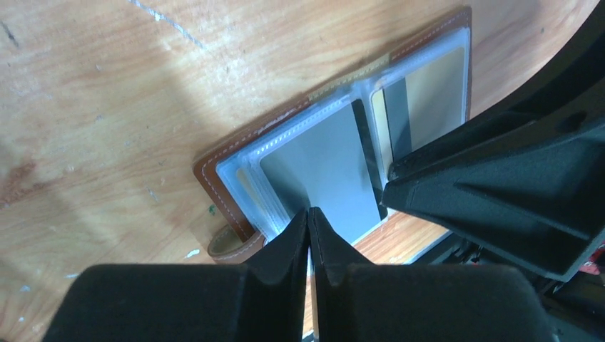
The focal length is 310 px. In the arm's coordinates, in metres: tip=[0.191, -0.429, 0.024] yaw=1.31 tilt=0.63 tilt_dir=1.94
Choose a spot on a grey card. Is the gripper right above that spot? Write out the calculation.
Grey card: at (328, 167)
Spot straight below the gripper: (291, 196)
Error right in the image ≈ 0.015 m
Error up in the image ≈ 0.018 m
Image right, in the arm's axes = (cos(yaw), sin(yaw)) = (cos(1.31), sin(1.31)) = (0.258, 0.966)
Image up, in the arm's axes = (-sin(yaw), cos(yaw)) = (-0.966, 0.258)
Move = error right * image right + error up * image up = 0.015 * (0.258, 0.966) + 0.018 * (-0.966, 0.258) = (-0.014, 0.019) m
New position = tip + move = (0.191, -0.429) + (-0.014, 0.019) = (0.177, -0.410) m
Distance to move = sqrt((-0.014)^2 + 0.019^2) = 0.024 m
Lined up (within 0.02 m)? 0.024 >= 0.02, so no
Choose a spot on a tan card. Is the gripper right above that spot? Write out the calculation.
Tan card: at (431, 96)
Spot straight below the gripper: (291, 196)
Error right in the image ≈ 0.074 m
Error up in the image ≈ 0.048 m
Image right, in the arm's axes = (cos(yaw), sin(yaw)) = (cos(1.31), sin(1.31)) = (0.258, 0.966)
Image up, in the arm's axes = (-sin(yaw), cos(yaw)) = (-0.966, 0.258)
Move = error right * image right + error up * image up = 0.074 * (0.258, 0.966) + 0.048 * (-0.966, 0.258) = (-0.027, 0.084) m
New position = tip + move = (0.191, -0.429) + (-0.027, 0.084) = (0.164, -0.345) m
Distance to move = sqrt((-0.027)^2 + 0.084^2) = 0.088 m
Lined up (within 0.02 m)? 0.088 >= 0.02, so no
